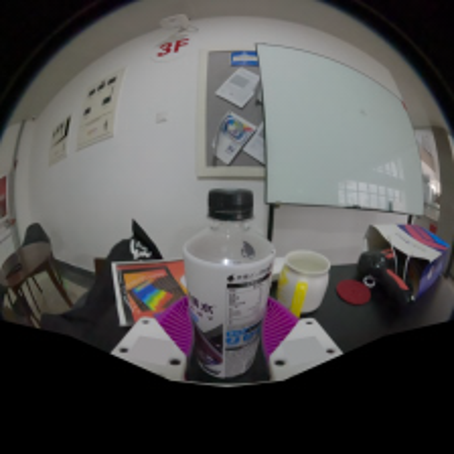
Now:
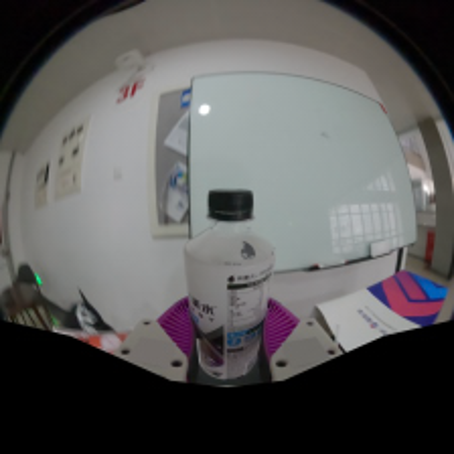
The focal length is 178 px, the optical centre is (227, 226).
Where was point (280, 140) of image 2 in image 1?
[334, 108]
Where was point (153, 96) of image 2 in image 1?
[200, 53]
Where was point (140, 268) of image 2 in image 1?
[181, 210]
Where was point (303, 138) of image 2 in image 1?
[348, 111]
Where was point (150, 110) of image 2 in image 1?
[199, 64]
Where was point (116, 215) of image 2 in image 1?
[157, 158]
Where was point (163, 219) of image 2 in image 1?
[211, 162]
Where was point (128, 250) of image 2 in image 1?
[169, 192]
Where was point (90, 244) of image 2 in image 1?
[121, 189]
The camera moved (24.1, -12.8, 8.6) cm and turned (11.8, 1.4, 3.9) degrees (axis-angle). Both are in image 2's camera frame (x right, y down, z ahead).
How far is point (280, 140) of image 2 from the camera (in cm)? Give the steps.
Same point in image 1: (334, 108)
Lens distortion: too large to triangulate
Estimated depth ≈ 57.6 cm
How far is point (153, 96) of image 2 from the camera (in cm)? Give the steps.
Same point in image 1: (200, 53)
Lens distortion: too large to triangulate
Estimated depth ≈ 94.6 cm
